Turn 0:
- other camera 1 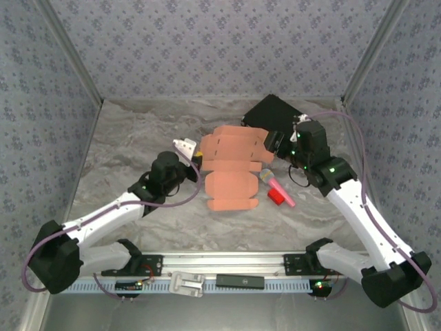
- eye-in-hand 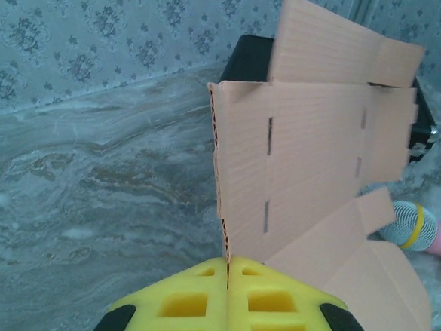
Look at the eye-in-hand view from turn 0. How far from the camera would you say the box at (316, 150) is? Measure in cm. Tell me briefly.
About 18.8 cm from the camera.
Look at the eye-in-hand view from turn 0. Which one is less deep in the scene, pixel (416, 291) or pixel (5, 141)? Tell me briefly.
Pixel (416, 291) is nearer.
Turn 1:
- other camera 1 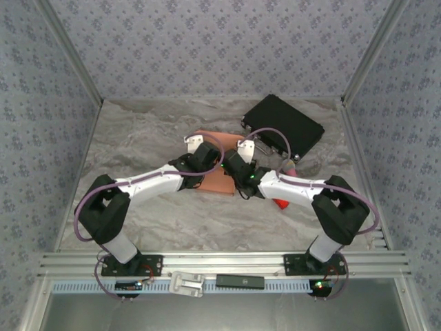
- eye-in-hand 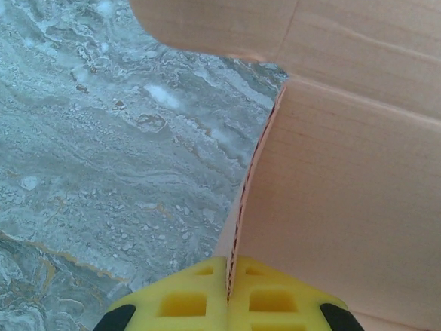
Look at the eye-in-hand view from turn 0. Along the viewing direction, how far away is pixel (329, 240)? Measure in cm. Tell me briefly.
Depth: 23.0 cm.
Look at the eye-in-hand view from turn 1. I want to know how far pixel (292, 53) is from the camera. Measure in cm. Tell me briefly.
6.7 cm or so.
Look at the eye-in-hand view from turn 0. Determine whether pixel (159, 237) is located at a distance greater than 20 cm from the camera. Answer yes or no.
yes
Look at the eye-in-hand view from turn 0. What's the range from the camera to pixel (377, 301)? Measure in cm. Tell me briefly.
Depth: 23.8 cm.
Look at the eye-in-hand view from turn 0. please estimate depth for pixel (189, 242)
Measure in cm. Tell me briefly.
I'd estimate 31.9 cm.
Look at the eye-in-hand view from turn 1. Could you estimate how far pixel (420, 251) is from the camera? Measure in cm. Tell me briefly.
It's roughly 10.9 cm from the lens.
